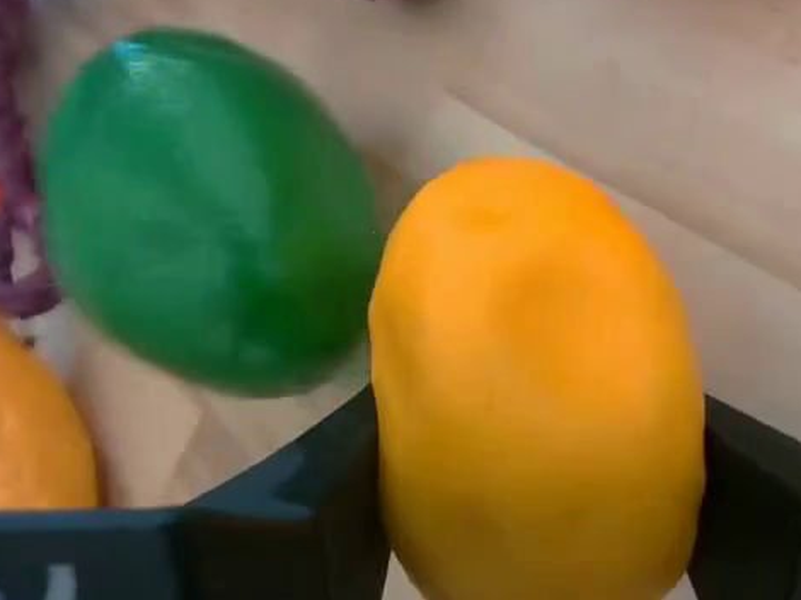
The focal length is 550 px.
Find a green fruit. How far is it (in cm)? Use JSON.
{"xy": [213, 237], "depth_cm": 9.7}
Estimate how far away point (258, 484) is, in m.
0.06
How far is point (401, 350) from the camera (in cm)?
7.7
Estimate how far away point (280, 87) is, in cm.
11.1
